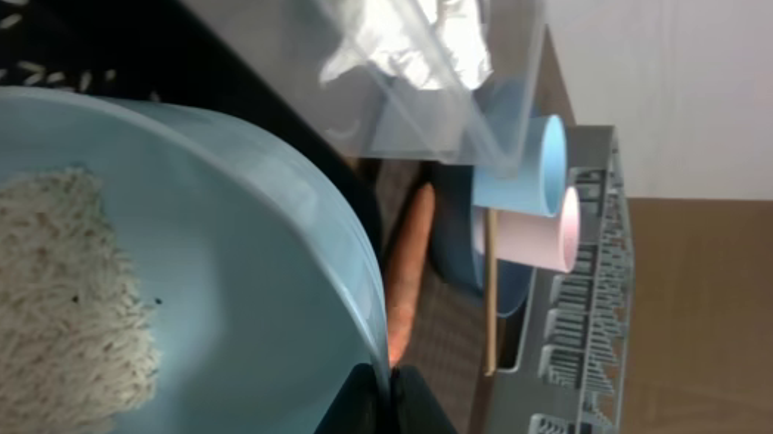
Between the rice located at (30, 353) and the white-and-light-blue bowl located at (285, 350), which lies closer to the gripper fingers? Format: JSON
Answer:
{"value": "white-and-light-blue bowl"}
